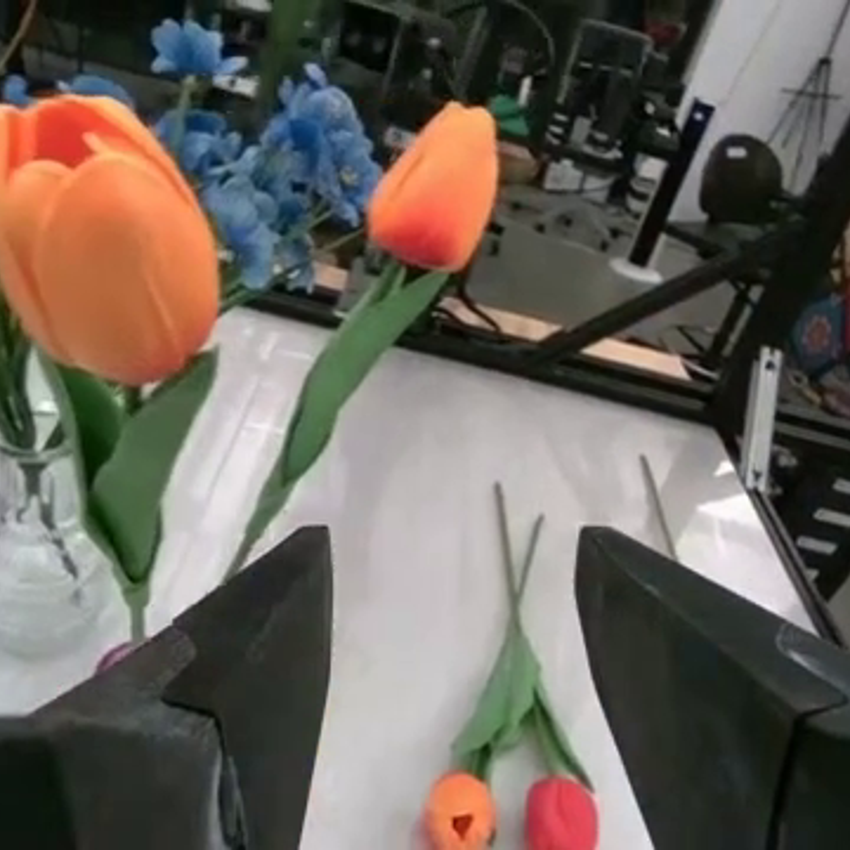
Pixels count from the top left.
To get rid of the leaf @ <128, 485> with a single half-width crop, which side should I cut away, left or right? Left
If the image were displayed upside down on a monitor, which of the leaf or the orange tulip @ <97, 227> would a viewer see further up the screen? The leaf
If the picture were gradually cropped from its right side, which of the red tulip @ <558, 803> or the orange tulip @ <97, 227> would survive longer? The orange tulip
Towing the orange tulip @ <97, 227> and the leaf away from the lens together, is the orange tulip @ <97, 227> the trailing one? Yes
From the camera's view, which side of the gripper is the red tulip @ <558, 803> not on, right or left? Left
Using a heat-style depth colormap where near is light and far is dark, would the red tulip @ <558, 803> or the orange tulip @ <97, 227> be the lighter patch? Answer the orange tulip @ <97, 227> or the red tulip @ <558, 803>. The orange tulip
